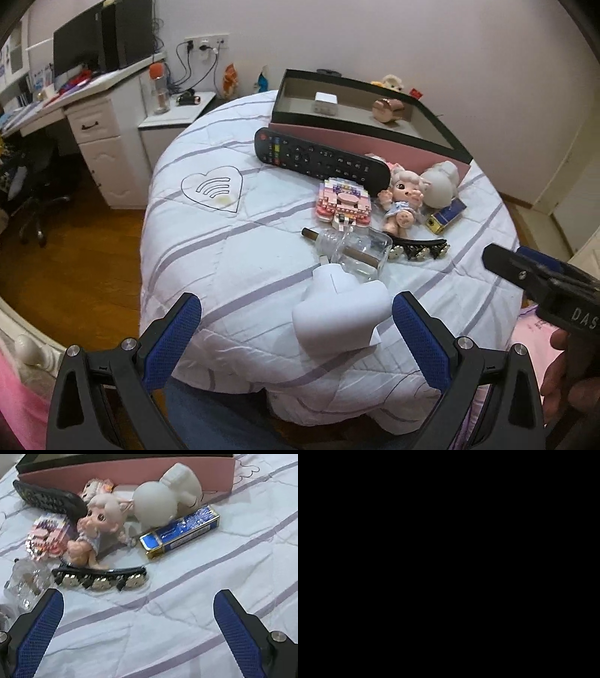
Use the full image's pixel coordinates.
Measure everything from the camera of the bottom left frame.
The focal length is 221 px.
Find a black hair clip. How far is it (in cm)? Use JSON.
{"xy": [100, 577], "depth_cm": 19.1}
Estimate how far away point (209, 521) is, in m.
0.204
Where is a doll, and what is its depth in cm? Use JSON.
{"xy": [98, 525], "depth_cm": 20.0}
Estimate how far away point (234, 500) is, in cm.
22.9
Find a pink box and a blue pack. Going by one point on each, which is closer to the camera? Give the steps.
Pink box: at (141, 467), depth ≈ 23.7 cm
Blue pack: at (179, 530), depth ≈ 20.3 cm
Depths: 20.3 < 23.7
Answer: blue pack
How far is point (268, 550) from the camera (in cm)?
18.1
